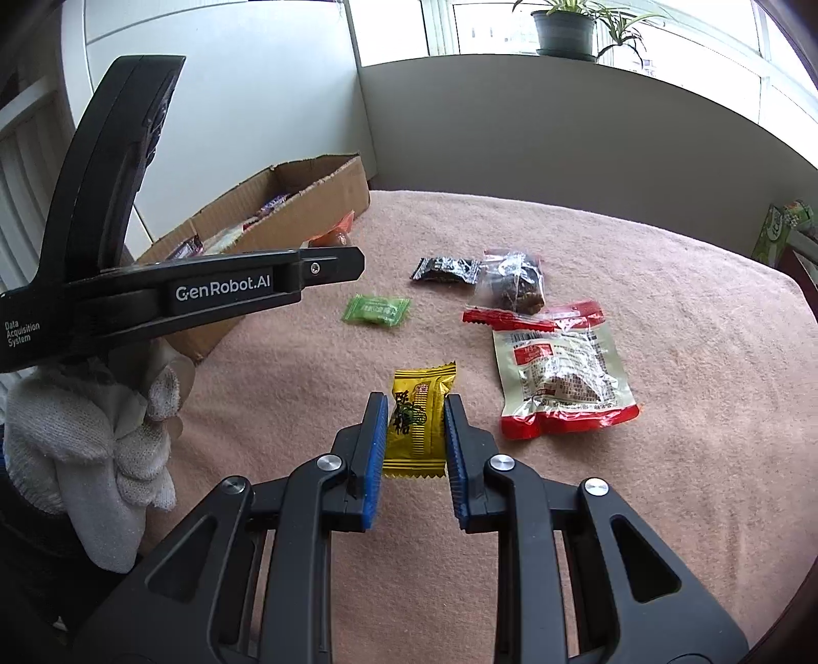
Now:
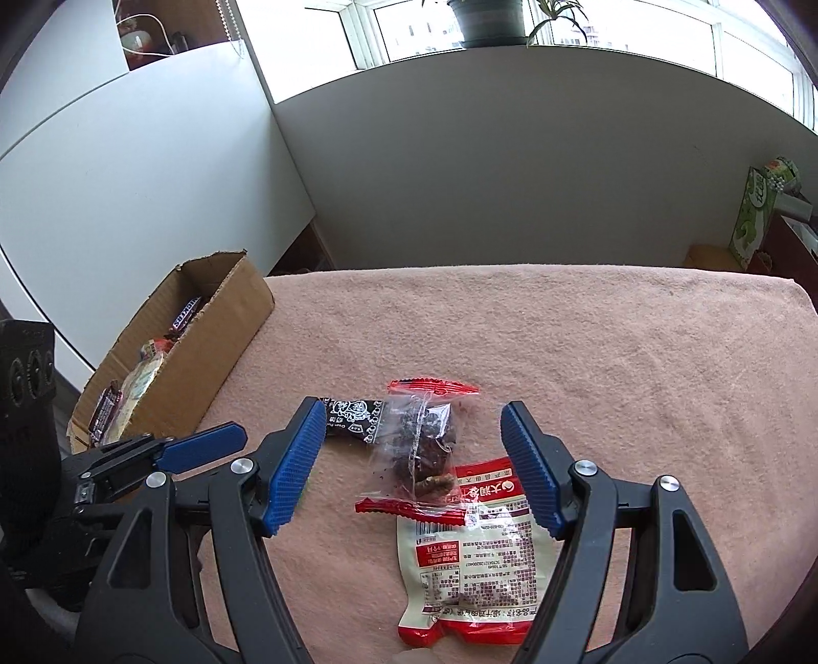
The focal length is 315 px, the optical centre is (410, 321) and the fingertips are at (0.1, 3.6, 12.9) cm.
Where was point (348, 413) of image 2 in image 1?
[451, 263]
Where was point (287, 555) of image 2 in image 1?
[381, 367]
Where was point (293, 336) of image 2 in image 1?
[391, 224]
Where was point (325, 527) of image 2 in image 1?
[422, 344]
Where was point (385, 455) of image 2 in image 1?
[485, 286]
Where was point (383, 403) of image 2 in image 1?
[478, 262]
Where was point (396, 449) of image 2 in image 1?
[495, 282]
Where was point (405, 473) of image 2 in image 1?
[502, 299]
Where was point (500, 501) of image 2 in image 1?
[573, 330]
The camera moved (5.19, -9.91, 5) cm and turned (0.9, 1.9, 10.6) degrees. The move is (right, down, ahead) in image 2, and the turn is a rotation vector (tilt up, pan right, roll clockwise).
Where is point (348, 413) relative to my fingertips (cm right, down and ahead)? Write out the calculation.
Same point in image 1: (451, 263)
Lens distortion: small
With the camera's turn undone = (451, 263) rotated by (-0.9, -1.9, -10.6) degrees = (430, 263)
Parallax in y = 263 - 413 = -150 px
Pixels from centre = 263 - 321 = -58 px
Depth = (focal length * move down - pixels from centre * move ahead) / parallax = (315 * (-9.91) - (-58) * 5) / (-150) = (-3121.65 - (-290)) / (-150) = -2831.65 / (-150) = 18.9 cm
Right of the camera ≈ -3.9 cm
Down from the camera ≈ 5.7 cm
Offset = (right, down, depth) - fingertips = (-3.9, 5.7, 18.9) - (0.1, 3.6, 12.9) = (-4.0, 2.1, 6.0) cm
Between the fingers? no
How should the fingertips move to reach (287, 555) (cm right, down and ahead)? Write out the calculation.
Same point in image 1: (381, 367)
Lens distortion: too large to triangulate
Depth by eye ≈ 13.1 cm
Right of the camera ≈ -6.9 cm
Down from the camera ≈ 13.3 cm
Offset = (right, down, depth) - fingertips = (-6.9, 13.3, 13.1) - (0.1, 3.6, 12.9) = (-7.0, 9.7, 0.2) cm
Between the fingers? no
